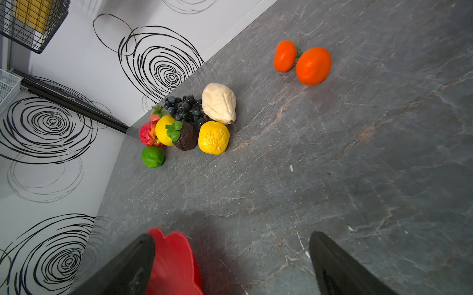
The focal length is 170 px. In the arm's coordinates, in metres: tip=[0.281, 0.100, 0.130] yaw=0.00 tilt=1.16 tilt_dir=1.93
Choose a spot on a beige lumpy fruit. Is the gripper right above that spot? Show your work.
Beige lumpy fruit: pixel (219, 99)
Where the gripper would land: (302, 247)
Error right in the image ≈ -0.077 m
Error up in the image ≈ 0.215 m
Image right, in the arm's axes = (cos(yaw), sin(yaw)) = (cos(0.00), sin(0.00)) = (1.000, 0.000)
Image up, in the arm's axes = (-sin(yaw), cos(yaw)) = (0.000, 1.000)
Move = error right · image right + error up · image up = -0.077 · (1.000, 0.000) + 0.215 · (0.000, 1.000) = (-0.077, 0.215) m
New position = tip + move = (0.281, 0.100) + (-0.077, 0.215) = (0.204, 0.315) m
Length of the move = √((-0.077)² + 0.215²) = 0.228 m
Lined up (within 0.02 m)? 0.228 ≥ 0.02, so no
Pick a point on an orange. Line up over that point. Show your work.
Orange: pixel (314, 63)
Where the gripper would land: (302, 247)
Error right in the image ≈ 0.074 m
Error up in the image ≈ 0.187 m
Image right, in the arm's axes = (cos(yaw), sin(yaw)) = (cos(0.00), sin(0.00)) = (1.000, 0.000)
Image up, in the arm's axes = (-sin(yaw), cos(yaw)) = (0.000, 1.000)
Move = error right · image right + error up · image up = 0.074 · (1.000, 0.000) + 0.187 · (0.000, 1.000) = (0.074, 0.187) m
New position = tip + move = (0.281, 0.100) + (0.074, 0.187) = (0.355, 0.287) m
Length of the move = √(0.074² + 0.187²) = 0.201 m
Lined up before moving (within 0.02 m)? 0.201 ≥ 0.02, so no
